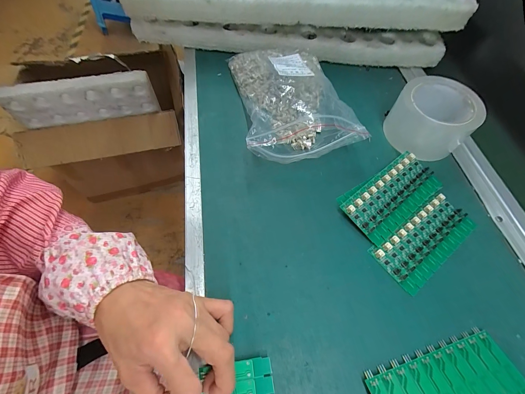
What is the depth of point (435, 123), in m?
0.32
